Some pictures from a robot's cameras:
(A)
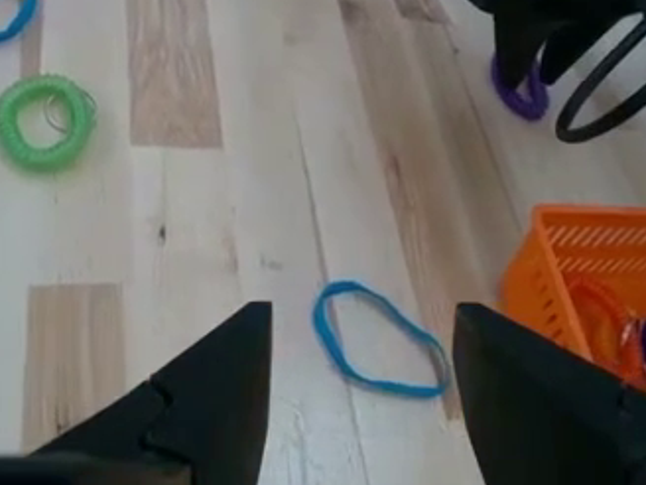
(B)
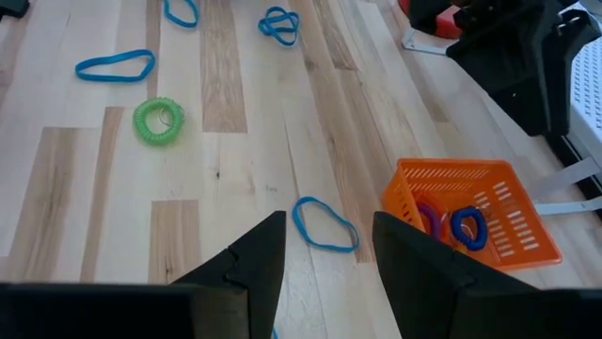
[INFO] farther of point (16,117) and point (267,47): Point (267,47)
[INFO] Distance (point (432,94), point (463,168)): 18.2cm
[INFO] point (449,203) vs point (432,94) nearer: Point (449,203)
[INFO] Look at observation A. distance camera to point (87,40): 33.4cm
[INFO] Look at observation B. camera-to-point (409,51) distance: 50.8cm
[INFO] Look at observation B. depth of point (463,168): 32.5cm
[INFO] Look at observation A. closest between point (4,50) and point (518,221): Point (4,50)
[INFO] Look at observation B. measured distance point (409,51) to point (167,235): 46.3cm
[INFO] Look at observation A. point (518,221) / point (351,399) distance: 15.3cm
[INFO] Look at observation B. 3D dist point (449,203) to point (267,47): 29.9cm
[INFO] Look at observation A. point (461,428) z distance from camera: 29.5cm
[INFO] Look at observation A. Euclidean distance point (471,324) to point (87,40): 30.4cm
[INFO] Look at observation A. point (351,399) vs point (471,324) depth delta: 18.8cm
